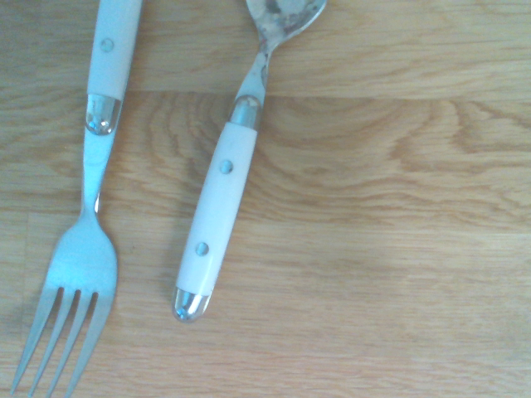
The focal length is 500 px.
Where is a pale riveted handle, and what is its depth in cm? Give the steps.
Position in the image: (218, 205)
Endpoints: (192, 292), (241, 126)
Apparent span = √((241 - 192)² + (292 - 126)²) = 173 px
True span ≈ 6.4 cm
Distance from the camera = focal length · true span / apparent span = 500 · 6.4 / 173 = 18.5 cm
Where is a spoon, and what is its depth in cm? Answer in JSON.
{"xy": [280, 20], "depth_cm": 19.7}
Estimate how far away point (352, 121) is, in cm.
20.2
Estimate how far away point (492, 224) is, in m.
0.20
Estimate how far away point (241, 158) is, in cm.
18.6
